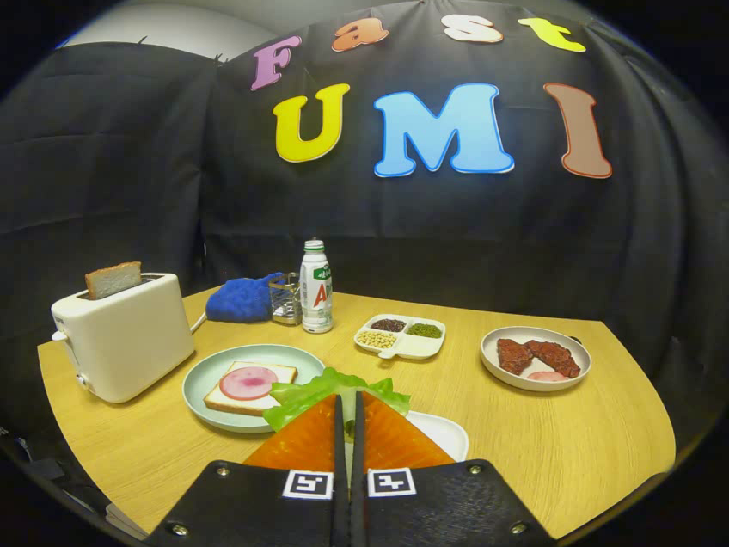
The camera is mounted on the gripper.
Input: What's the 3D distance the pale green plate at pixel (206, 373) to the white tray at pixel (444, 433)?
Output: Roughly 33.7 cm
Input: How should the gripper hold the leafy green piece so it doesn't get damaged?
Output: Gently, with a light pinch.
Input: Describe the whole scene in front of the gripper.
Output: A light wooden table holds several breakfast items, including a cream-coloured toaster, a bottle, and dishes of food. The gripper is over the near side of the table with a leafy green piece at its tips. Black cloth hangs behind the table, with large colourful letters on it.
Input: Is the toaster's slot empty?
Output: No, bread is sticking out.
